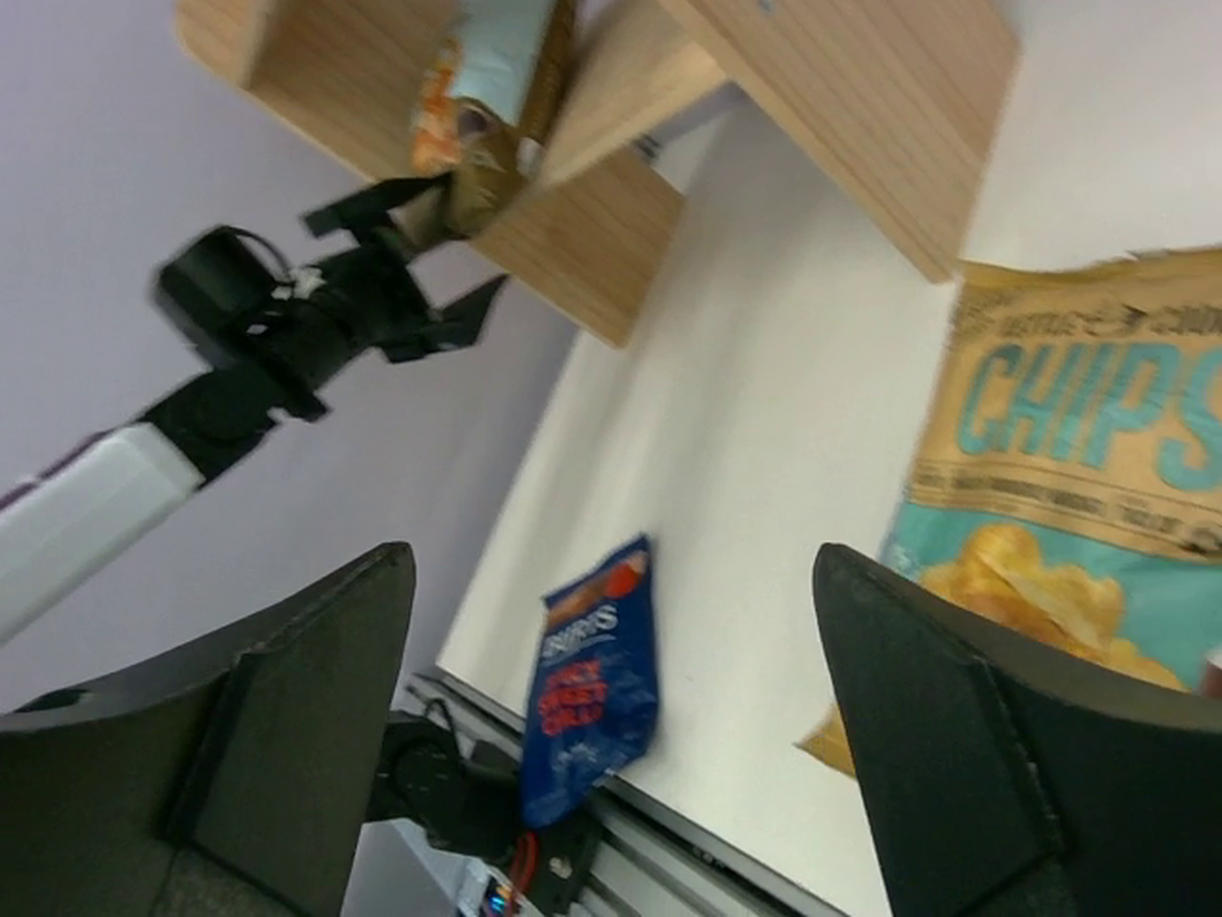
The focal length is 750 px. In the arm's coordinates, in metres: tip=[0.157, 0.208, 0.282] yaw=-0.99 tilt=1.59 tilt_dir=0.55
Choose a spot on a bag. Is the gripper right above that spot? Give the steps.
Bag: at (592, 715)
Where the gripper would land: (1158, 827)
Error right in the picture ≈ -0.299 m
Error up in the picture ≈ 0.137 m
Picture right, in the arm's axes = (cos(yaw), sin(yaw)) = (cos(-0.99), sin(-0.99)) = (0.549, -0.836)
Picture up, in the arm's axes = (-sin(yaw), cos(yaw)) = (0.836, 0.549)
Move = error right × picture right + error up × picture up = -0.299 × (0.549, -0.836) + 0.137 × (0.836, 0.549) = (-0.050, 0.325) m
Target = tip + move = (0.157, 0.208) + (-0.050, 0.325) = (0.107, 0.533) m
Distance to move = √((-0.050)² + 0.325²) = 0.329 m
Lined up (within 0.02 m)? 0.329 ≥ 0.02, so no
